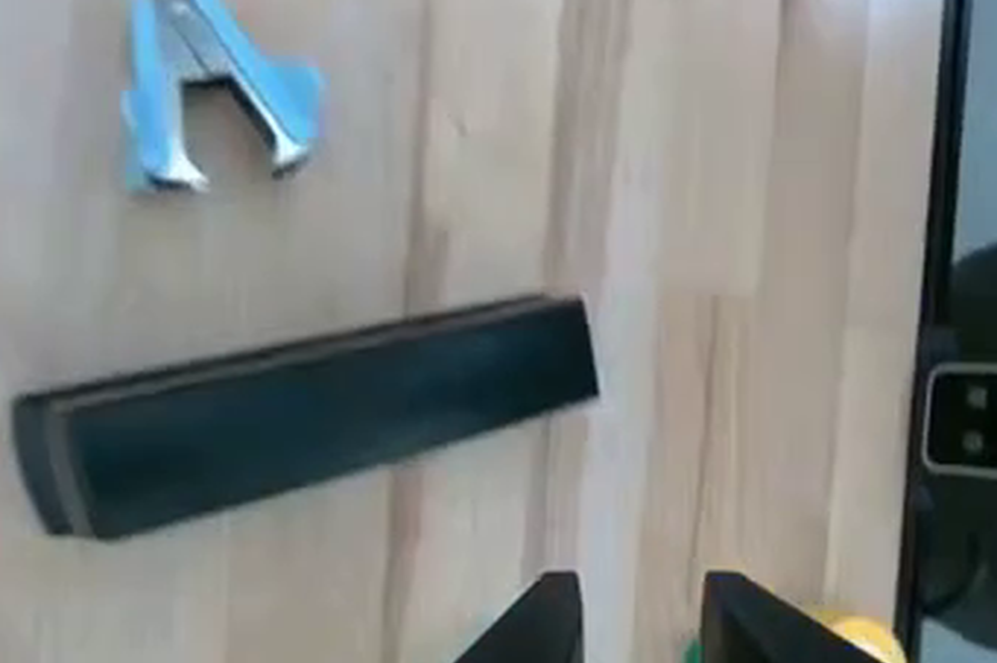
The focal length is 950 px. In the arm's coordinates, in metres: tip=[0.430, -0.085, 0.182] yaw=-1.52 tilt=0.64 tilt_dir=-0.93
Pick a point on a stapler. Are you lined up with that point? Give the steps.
Stapler: pixel (308, 416)
Spot straight below the gripper: (244, 505)
Offset right in the picture: about 0.001 m
Offset up in the picture: about 0.024 m
Picture right, in the arm's axes = (cos(yaw), sin(yaw)) = (cos(-1.52), sin(-1.52)) = (0.051, -0.999)
Picture up, in the arm's axes = (-sin(yaw), cos(yaw)) = (0.999, 0.051)
Move = offset right * picture right + offset up * picture up = 0.001 * (0.051, -0.999) + 0.024 * (0.999, 0.051) = (0.024, 0.000) m
Goal = tip + move = (0.430, -0.085) + (0.024, 0.000) = (0.454, -0.085) m
Length of the move = sqrt(0.024^2 + 0.000^2) = 0.024 m
Lined up (within 0.02 m)? 0.024 >= 0.02, so no
